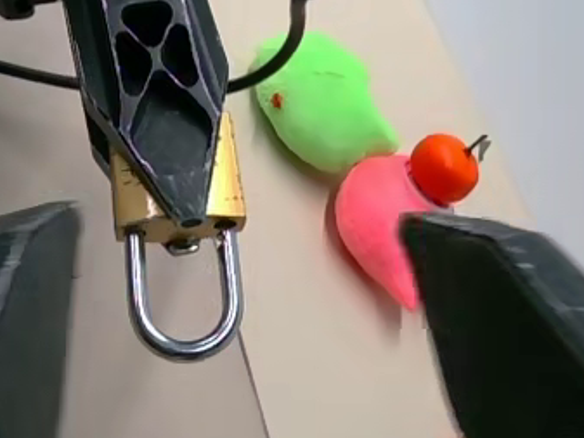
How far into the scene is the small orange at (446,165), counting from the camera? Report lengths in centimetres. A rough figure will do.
40 centimetres.
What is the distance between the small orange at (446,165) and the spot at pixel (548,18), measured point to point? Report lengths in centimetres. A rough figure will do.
35 centimetres.
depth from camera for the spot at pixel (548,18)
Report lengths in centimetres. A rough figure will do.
67 centimetres.
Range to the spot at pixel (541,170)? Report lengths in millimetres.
676 millimetres.
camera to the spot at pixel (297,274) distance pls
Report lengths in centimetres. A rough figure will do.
41 centimetres.
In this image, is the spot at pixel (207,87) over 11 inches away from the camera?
No.
